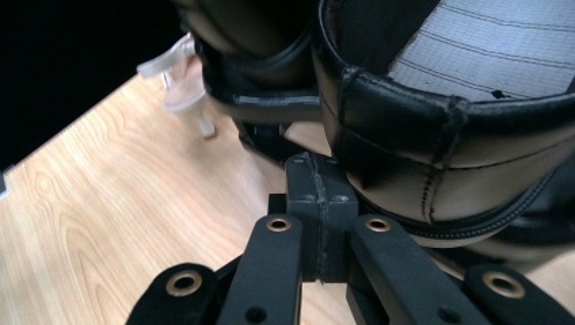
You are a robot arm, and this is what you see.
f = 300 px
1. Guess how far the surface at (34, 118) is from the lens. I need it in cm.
45.6 centimeters or so.
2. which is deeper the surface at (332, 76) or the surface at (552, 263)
the surface at (552, 263)
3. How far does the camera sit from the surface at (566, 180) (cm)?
The surface at (566, 180) sits about 10.8 centimeters away.
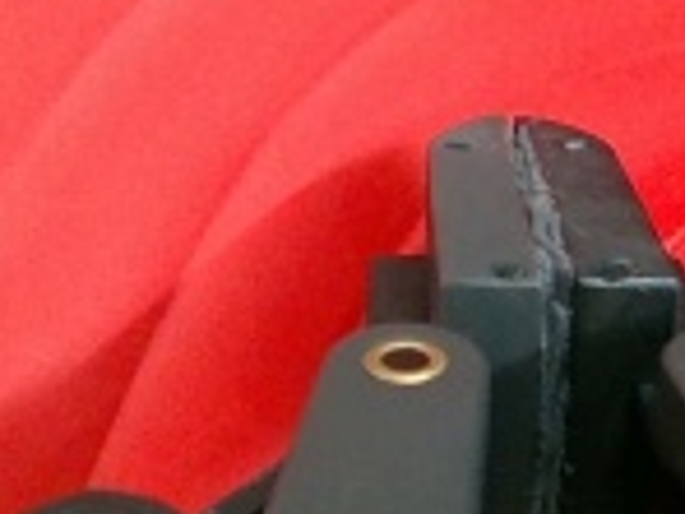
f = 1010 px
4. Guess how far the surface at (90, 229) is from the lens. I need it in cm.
12.6 centimeters or so.
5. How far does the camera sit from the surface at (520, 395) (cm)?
The surface at (520, 395) sits about 8.3 centimeters away.
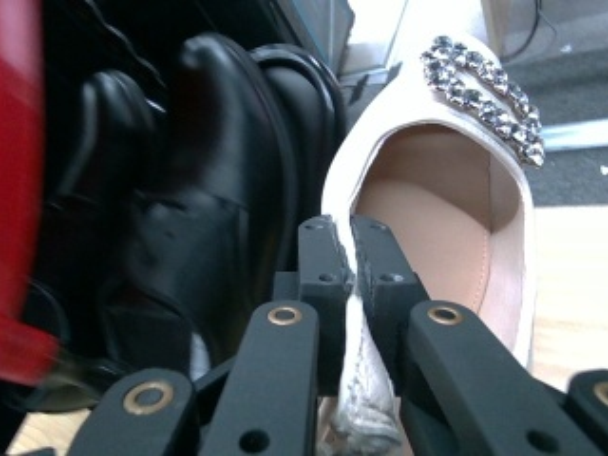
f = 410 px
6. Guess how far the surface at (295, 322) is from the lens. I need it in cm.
7.1 centimeters or so.
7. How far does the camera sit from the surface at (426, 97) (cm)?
The surface at (426, 97) sits about 12.9 centimeters away.
